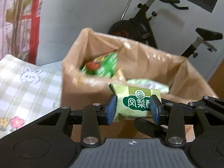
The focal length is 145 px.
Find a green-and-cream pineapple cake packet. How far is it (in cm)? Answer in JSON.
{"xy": [136, 99], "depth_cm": 13.9}
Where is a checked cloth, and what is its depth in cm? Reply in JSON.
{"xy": [10, 87], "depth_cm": 31.2}
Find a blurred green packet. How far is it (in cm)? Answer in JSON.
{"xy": [101, 66], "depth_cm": 27.7}
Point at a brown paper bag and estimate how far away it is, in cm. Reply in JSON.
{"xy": [101, 87], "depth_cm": 17.7}
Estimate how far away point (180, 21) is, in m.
1.361
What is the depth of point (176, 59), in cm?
39.8
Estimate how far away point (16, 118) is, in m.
0.254
